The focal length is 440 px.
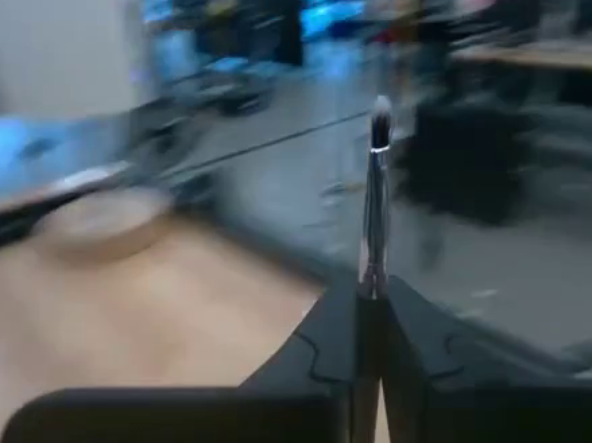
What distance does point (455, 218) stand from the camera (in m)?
2.438

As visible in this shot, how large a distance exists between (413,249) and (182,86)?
272.6 cm

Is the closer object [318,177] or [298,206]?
[298,206]

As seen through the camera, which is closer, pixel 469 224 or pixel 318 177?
pixel 469 224

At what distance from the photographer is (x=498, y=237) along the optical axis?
2250mm

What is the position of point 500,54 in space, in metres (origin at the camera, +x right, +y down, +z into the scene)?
(1.043, -0.850, 2.162)

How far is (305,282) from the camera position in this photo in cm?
47.9

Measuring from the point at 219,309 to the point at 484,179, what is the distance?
82.26 inches

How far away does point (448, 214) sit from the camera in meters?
2.456

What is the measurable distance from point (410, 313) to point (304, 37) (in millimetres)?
4288

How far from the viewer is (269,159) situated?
332.9cm

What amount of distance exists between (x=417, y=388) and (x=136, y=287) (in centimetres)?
45.7

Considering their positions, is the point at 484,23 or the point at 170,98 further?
the point at 170,98

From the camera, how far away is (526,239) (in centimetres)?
222.5

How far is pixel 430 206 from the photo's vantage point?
2.436m

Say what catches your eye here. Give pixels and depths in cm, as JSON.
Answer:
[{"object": "held brush", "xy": [374, 198], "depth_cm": 9.4}]

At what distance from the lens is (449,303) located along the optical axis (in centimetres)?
179.1

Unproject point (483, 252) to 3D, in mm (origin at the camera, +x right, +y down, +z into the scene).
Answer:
(931, 154, 2124)
